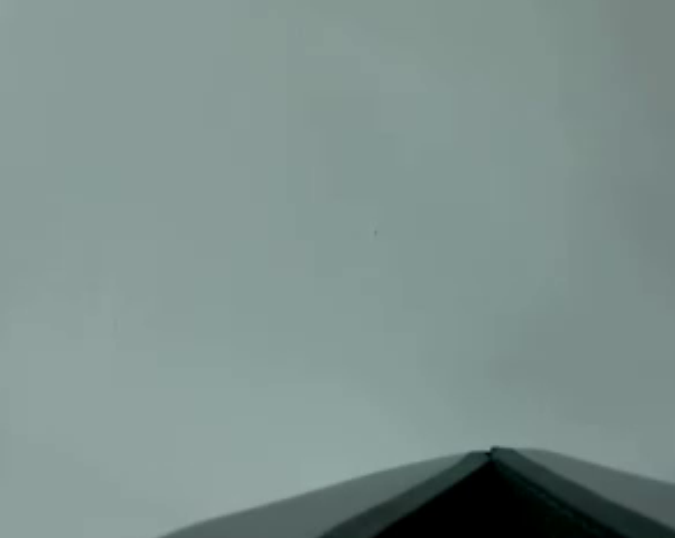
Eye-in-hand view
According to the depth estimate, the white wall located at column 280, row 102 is 0.246 meters from the camera.
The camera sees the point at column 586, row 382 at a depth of 0.245 meters.
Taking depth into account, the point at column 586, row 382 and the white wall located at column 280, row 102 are 0.338 meters apart.
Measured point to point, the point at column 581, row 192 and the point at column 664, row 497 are 0.273 meters apart.
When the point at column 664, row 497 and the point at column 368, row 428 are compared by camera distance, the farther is the point at column 368, row 428.
